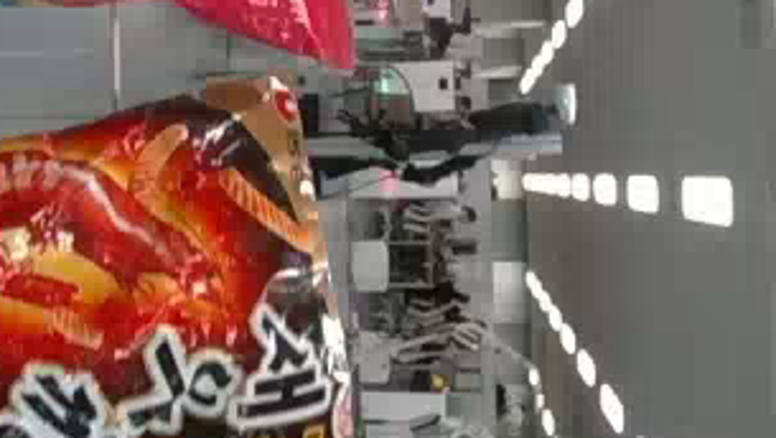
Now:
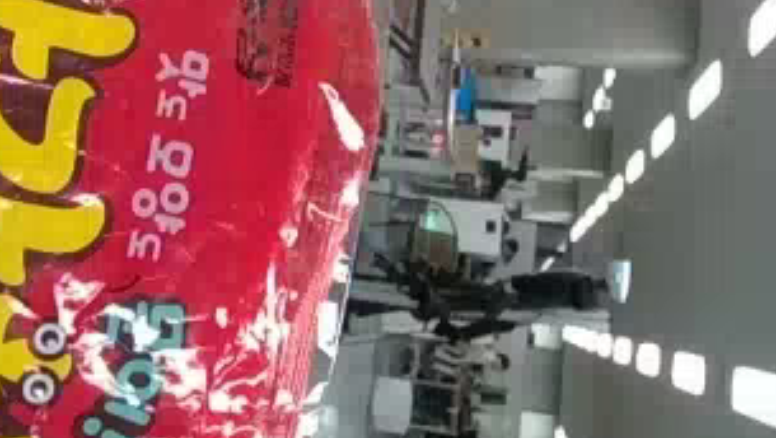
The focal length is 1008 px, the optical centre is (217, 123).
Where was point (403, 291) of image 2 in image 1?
[368, 142]
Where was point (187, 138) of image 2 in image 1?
out of view
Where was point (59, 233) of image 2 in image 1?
out of view
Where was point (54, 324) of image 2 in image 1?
out of view
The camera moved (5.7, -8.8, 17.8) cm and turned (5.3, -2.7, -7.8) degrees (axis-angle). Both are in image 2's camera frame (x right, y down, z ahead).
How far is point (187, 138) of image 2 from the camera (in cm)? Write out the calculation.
Same point in image 1: out of view, so can't triangulate
Estimated depth ≈ 19.7 cm
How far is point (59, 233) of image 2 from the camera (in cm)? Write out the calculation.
Same point in image 1: out of view, so can't triangulate
Estimated depth ≈ 18.7 cm
